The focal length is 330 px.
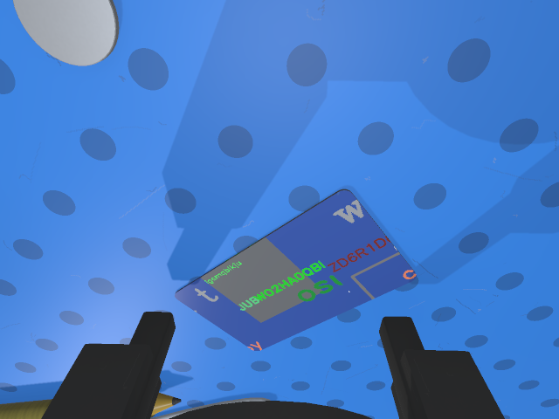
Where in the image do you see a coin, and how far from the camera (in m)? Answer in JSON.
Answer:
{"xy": [72, 28], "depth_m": 0.078}

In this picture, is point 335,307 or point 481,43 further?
point 335,307

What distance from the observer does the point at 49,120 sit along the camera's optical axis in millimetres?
94

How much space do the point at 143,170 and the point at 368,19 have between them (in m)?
0.077

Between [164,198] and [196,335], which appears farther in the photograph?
[196,335]

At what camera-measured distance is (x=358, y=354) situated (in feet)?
0.533

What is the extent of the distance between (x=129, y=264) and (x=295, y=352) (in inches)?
3.54

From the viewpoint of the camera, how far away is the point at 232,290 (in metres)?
0.134

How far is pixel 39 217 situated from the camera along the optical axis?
4.51 inches

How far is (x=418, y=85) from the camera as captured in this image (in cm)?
8.7

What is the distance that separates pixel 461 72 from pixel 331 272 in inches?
3.11

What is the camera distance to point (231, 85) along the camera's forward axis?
8.8 centimetres

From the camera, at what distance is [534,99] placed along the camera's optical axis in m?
0.089

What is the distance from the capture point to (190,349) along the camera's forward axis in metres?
0.161

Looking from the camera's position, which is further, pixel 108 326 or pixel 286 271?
pixel 108 326

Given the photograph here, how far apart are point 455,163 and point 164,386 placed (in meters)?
0.184

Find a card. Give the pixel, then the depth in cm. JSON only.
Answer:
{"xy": [300, 274], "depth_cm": 12.9}

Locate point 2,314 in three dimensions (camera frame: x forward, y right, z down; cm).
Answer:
(14.6, -12.5, 4.7)

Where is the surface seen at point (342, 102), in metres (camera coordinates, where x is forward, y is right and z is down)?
(0.090, 0.018, -0.030)
